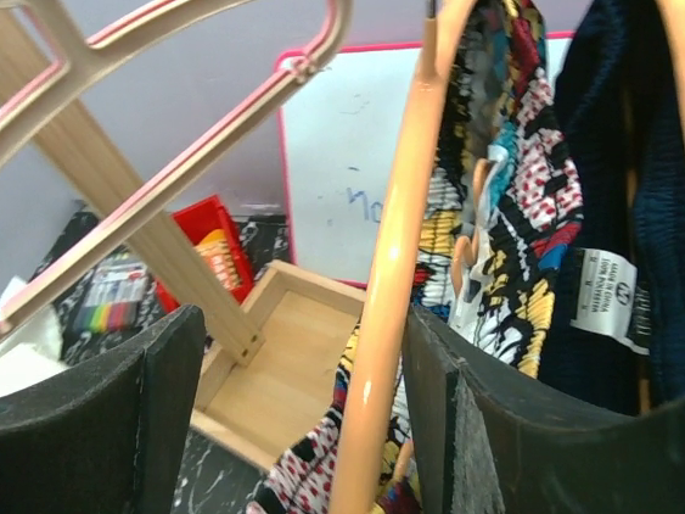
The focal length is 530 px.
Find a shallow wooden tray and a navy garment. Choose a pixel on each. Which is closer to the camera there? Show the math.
Shallow wooden tray: pixel (264, 400), depth ≈ 65.3 cm
Navy garment: pixel (618, 59), depth ≈ 20.5 cm
Compare the depths: 20.5 < 65.3
Closer: navy garment
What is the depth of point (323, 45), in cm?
42.4
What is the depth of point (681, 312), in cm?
18.2
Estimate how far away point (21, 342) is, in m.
0.75
